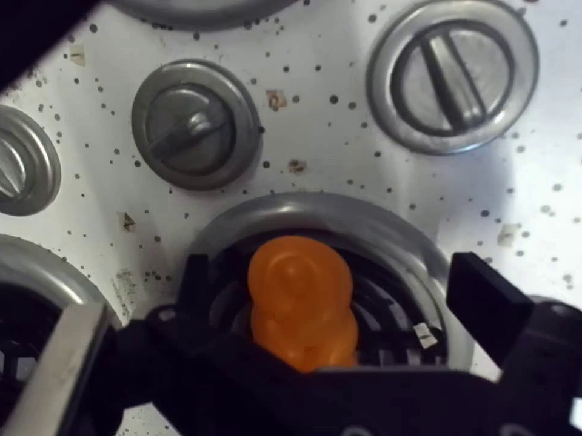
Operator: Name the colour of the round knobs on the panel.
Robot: Silver-grey
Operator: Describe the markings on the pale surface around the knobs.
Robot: It is scattered with small dark spots and a few brownish patches.
Operator: Estimate the camera's range to the orange rounded toy at pixel (301, 297).
Robot: Approx. 14.9 cm
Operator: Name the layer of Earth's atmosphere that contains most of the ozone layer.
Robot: The stratosphere
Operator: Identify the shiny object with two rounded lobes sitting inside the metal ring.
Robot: An orange rounded toy
